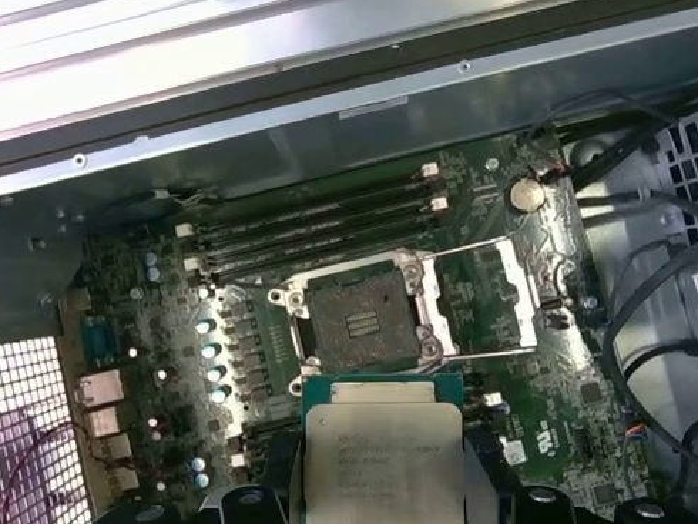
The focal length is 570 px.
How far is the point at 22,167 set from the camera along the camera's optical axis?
0.640ft

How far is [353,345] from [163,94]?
208 mm

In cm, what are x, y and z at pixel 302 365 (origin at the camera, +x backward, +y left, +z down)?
(-33.4, 2.7, 6.0)

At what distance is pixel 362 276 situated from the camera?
33.8 cm

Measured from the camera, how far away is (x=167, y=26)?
0.37m

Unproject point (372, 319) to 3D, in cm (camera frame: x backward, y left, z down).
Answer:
(-33.5, -1.4, 3.4)

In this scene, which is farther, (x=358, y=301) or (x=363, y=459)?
(x=358, y=301)

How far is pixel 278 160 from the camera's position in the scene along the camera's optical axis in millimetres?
289

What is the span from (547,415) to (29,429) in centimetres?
27.6

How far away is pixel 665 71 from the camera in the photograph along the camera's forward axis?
0.29 metres

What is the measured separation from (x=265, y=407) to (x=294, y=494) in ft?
0.69

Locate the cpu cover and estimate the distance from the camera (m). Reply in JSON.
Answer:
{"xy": [483, 301], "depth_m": 0.338}

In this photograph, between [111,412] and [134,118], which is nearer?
[134,118]

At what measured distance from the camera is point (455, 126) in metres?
0.30

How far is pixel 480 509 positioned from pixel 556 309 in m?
0.23

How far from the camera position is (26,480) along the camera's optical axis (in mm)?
256

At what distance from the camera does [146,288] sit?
343 millimetres

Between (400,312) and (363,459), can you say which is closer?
(363,459)
